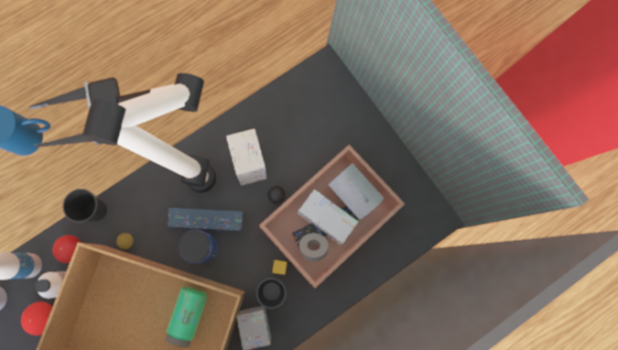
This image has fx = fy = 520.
| the bottle @ [49, 284] distance to camera | 1.15 m |
| point-to-point distance point [423, 297]–the mug @ [356, 191] | 0.31 m |
| distance the bottle @ [49, 284] to the box @ [328, 217] | 0.66 m |
| depth to the box @ [328, 217] | 1.26 m |
| point [22, 314] distance from lens | 1.20 m |
| depth reading for the mug @ [356, 191] | 1.20 m |
| sensor-to-point [423, 297] distance | 1.26 m |
| more distant: point [257, 258] or point [37, 213] | point [37, 213] |
